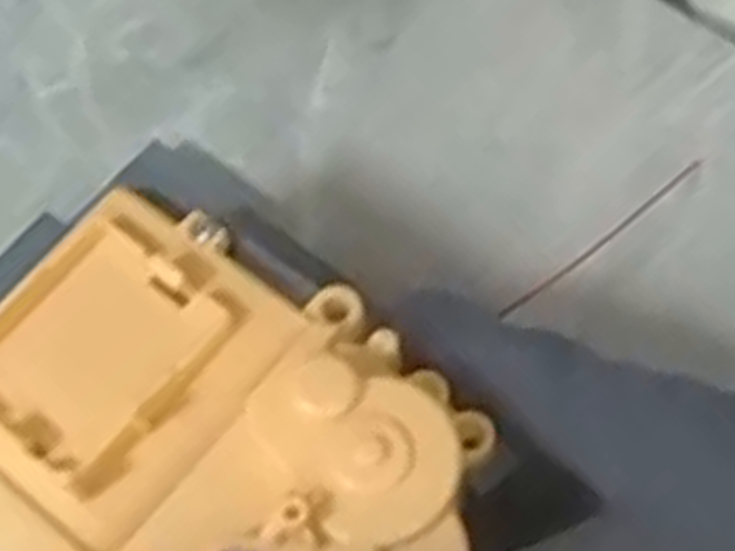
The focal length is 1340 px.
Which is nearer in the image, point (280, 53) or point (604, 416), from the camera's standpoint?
point (604, 416)

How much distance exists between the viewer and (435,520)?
8.18 inches

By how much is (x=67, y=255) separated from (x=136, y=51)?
105 mm

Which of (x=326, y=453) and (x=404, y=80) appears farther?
(x=404, y=80)

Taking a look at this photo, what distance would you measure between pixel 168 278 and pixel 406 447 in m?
0.052

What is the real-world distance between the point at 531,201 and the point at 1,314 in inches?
4.88

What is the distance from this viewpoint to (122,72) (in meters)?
0.329

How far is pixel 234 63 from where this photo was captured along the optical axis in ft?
1.073

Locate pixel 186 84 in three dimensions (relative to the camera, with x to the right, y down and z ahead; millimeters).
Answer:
(-44, -47, 326)

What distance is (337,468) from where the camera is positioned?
208 mm

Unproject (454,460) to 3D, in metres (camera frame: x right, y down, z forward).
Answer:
(0.014, 0.029, 0.211)

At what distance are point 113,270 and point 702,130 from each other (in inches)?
5.70

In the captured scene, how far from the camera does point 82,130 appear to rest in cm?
32.3

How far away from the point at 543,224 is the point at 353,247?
4.3 centimetres

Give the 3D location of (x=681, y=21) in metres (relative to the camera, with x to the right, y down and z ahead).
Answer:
(0.075, -0.061, 0.322)

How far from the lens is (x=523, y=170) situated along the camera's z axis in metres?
0.306

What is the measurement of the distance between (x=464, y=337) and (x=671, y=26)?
125mm

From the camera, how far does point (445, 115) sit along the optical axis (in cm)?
31.4

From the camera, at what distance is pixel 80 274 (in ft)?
0.779

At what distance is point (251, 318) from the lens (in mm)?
231
